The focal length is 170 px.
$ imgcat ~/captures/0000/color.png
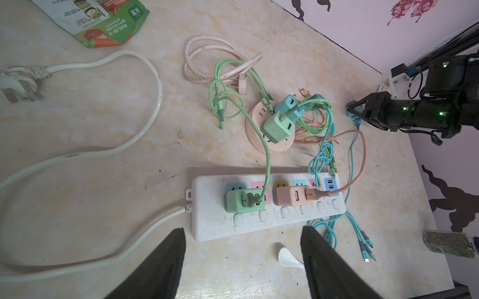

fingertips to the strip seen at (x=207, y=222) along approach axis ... 3.6 inches
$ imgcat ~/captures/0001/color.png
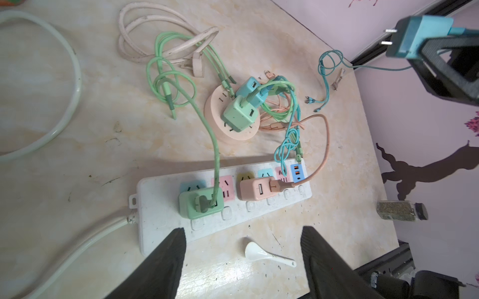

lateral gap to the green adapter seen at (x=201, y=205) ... left: 1.4 inches
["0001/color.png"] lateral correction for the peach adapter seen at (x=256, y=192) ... right
